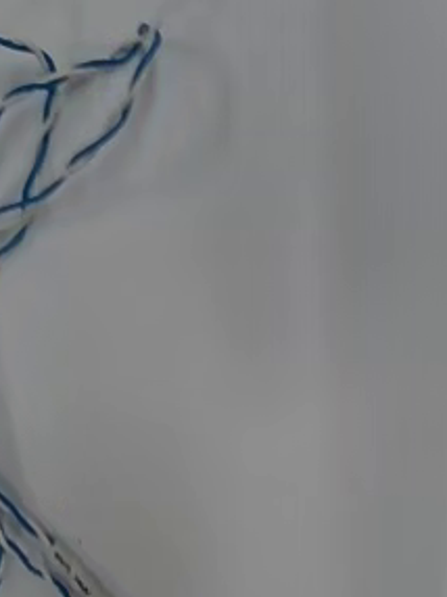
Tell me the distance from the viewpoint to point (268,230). Approx. 151 mm
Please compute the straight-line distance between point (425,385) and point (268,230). Approx. 40 mm
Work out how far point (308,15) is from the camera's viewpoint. Approx. 145 mm
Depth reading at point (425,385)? Approx. 154 mm
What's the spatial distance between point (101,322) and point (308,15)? Approx. 65 mm
